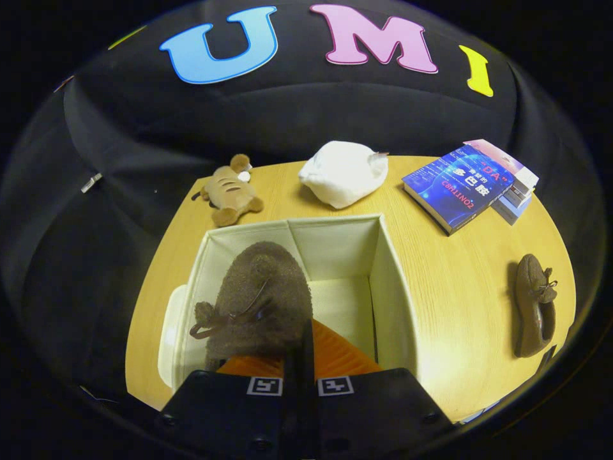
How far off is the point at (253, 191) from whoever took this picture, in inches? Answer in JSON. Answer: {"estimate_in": 17.6}
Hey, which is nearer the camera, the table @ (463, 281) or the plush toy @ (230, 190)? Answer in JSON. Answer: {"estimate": "table"}
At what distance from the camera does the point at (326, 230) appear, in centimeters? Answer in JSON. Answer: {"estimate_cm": 20.8}
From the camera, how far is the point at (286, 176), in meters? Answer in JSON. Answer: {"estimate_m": 0.537}
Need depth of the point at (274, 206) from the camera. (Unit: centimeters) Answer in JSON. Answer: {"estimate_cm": 46.3}
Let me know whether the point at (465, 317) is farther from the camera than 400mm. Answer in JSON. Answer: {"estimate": false}
